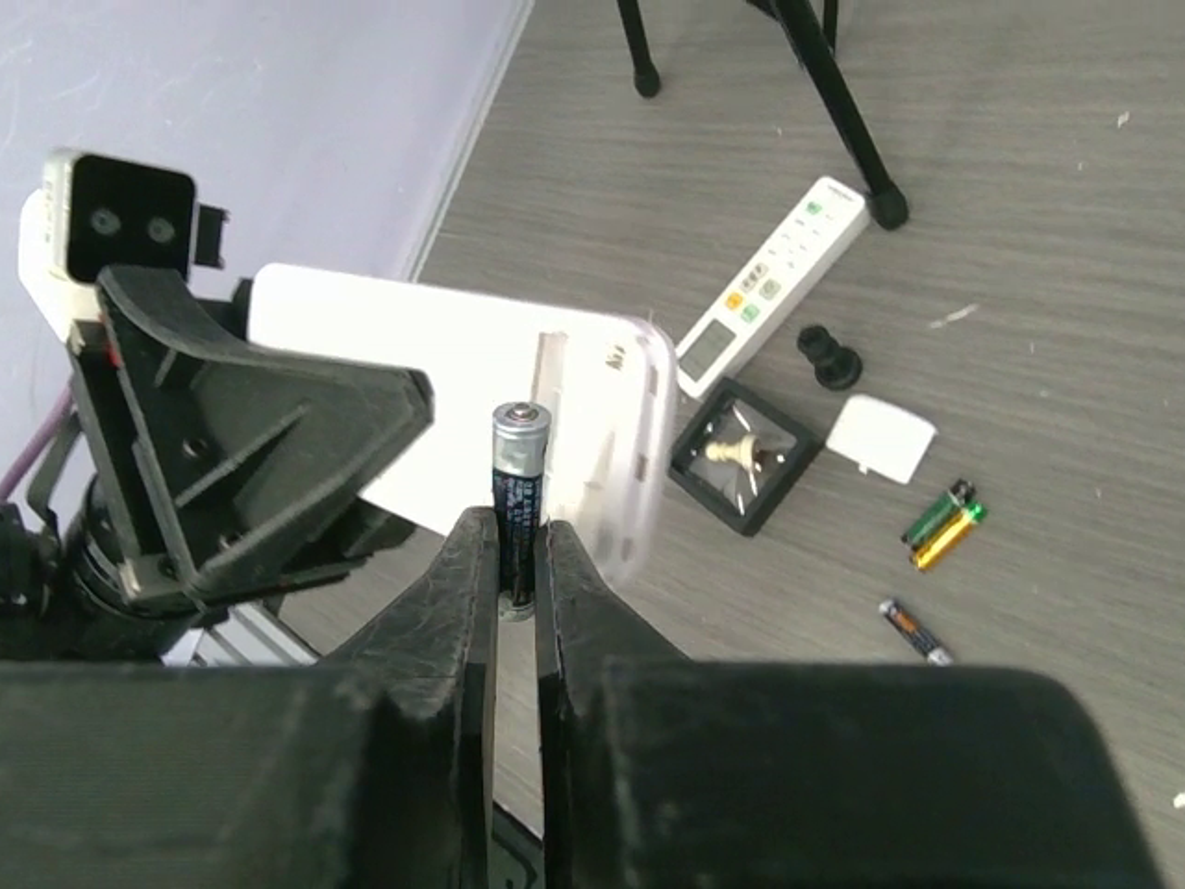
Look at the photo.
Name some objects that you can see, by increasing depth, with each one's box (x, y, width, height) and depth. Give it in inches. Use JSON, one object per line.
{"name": "black tripod", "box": [617, 0, 292, 230], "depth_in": 15.2}
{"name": "gold battery", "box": [911, 502, 74, 68], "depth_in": 15.4}
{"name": "green battery", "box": [902, 480, 74, 72], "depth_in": 15.6}
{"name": "white plastic cover", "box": [826, 394, 111, 91], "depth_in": 16.8}
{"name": "black chess pawn", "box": [796, 326, 67, 65], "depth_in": 17.4}
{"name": "white remote control", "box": [676, 178, 194, 222], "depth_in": 18.2}
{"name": "black square box", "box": [668, 378, 154, 159], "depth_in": 18.2}

